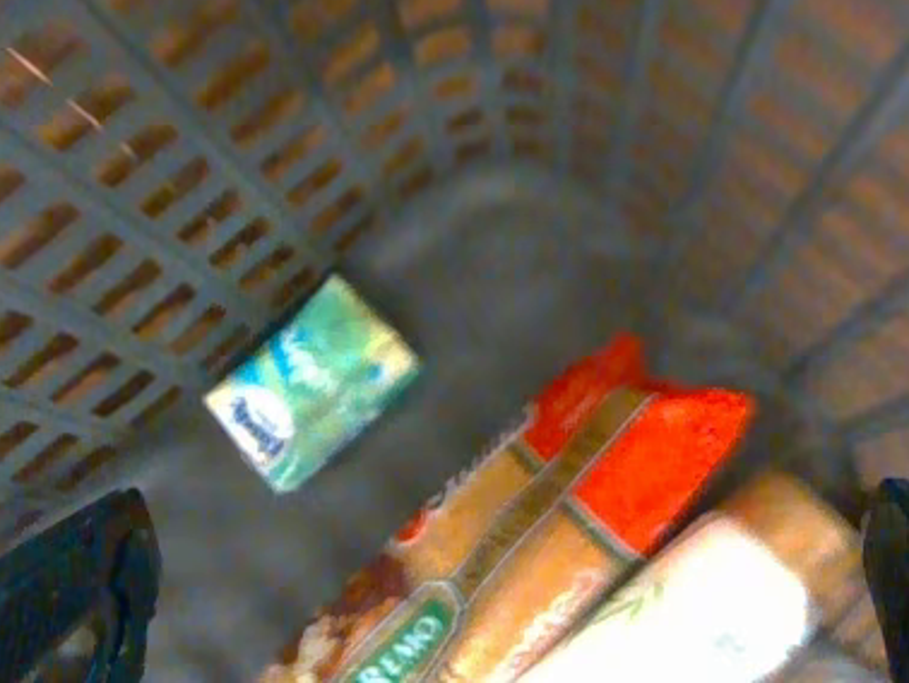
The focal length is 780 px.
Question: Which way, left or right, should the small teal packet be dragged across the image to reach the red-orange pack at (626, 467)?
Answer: right

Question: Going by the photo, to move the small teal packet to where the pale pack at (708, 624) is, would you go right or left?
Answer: right

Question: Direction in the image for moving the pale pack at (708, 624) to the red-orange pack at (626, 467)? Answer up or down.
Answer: up

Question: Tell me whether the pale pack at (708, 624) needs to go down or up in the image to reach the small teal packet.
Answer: up

